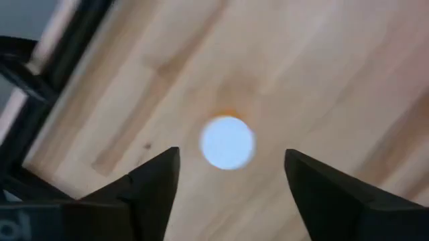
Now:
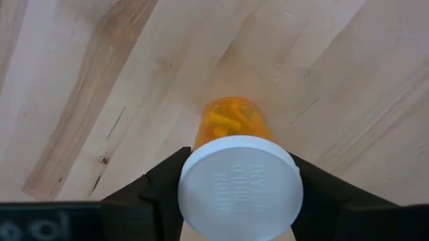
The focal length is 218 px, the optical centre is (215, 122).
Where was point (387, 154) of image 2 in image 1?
[312, 146]
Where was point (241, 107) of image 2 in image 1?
[230, 115]
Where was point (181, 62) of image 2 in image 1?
[199, 91]
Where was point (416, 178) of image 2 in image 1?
[331, 162]
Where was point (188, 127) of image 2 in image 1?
[200, 127]
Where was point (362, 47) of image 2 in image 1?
[290, 87]
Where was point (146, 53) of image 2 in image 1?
[181, 85]
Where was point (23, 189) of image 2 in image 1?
[92, 165]
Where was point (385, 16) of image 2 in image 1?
[299, 73]
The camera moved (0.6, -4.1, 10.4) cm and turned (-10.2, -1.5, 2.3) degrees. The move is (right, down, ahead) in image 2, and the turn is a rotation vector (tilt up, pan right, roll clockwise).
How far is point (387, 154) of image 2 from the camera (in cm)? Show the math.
Match in image 1: (312, 146)
Lens distortion: small
With the camera's turn undone = (312, 146) rotated by (10.2, 1.5, -2.3) degrees = (319, 103)
Shift in x = 319 - 387 = -68 px
Pixels from centre = 319 - 215 = 104 px
Depth = (focal length * move right - pixels from centre * move ahead) / shift = (218 * 0.6 - 104 * 10.4) / (-68) = (130.8 - 1081.6) / (-68) = -950.8 / (-68) = 14.0 cm
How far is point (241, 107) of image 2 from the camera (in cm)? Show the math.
Match in image 1: (230, 115)
Lens distortion: small
With the camera's turn undone = (230, 115) rotated by (10.2, 1.5, -2.3) degrees = (235, 75)
Shift in y = 75 - 107 = -32 px
Pixels from centre = 75 - 122 = -47 px
Depth = (focal length * move down - pixels from centre * move ahead) / shift = (218 * (-4.1) - (-47) * 10.4) / (-32) = (-893.8 - (-488.8)) / (-32) = -405 / (-32) = 12.7 cm
